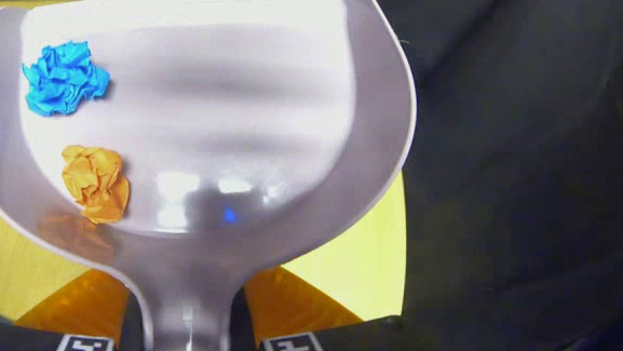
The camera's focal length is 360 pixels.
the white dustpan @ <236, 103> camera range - 15.0 cm.
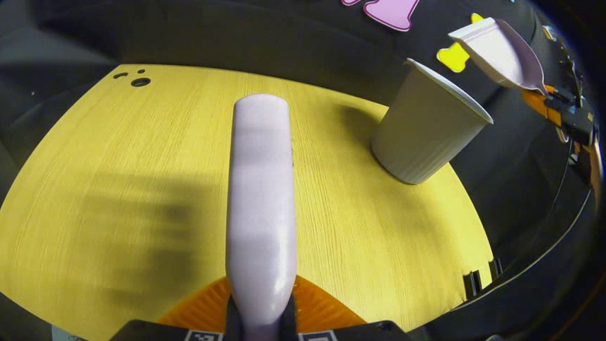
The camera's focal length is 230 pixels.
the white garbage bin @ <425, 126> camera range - 38.4 cm.
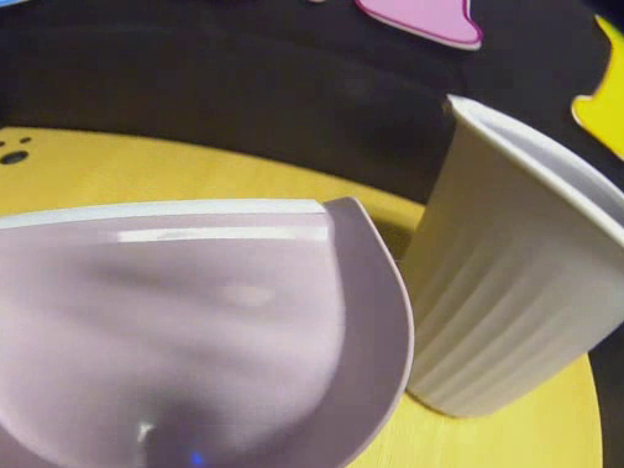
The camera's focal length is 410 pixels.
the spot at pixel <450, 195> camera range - 26.4 cm.
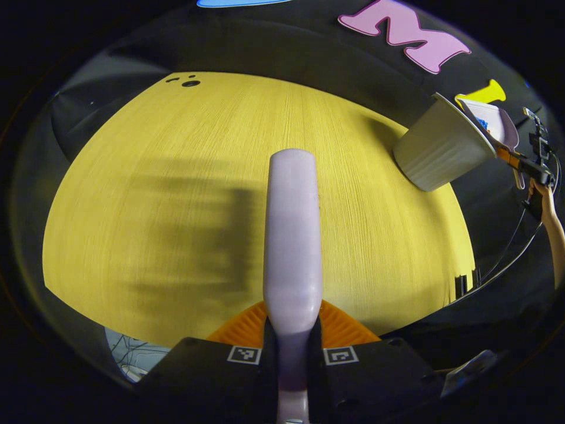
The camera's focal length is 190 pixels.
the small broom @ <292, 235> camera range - 11.4 cm.
